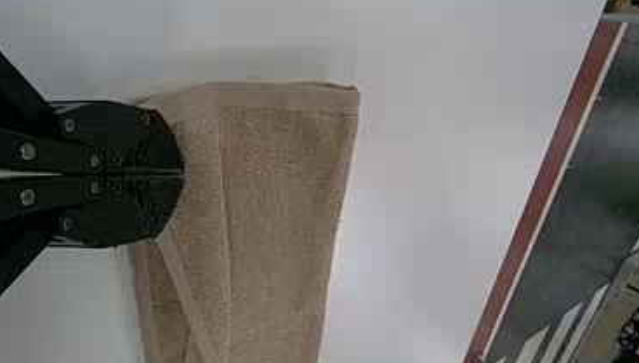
(1) Quick one: depth of the towel located at (278, 193)?
Solution: approximately 26.5 cm
(2) Quick one: depth of point (356, 273)?
Solution: approximately 37.6 cm
(3) Quick one: depth of point (518, 54)?
Solution: approximately 38.2 cm
(4) Quick one: depth of point (606, 162)?
Solution: approximately 333.7 cm
(5) Quick one: depth of point (217, 325)?
Solution: approximately 27.1 cm
(6) Quick one: depth of point (573, 125)?
Solution: approximately 259.6 cm
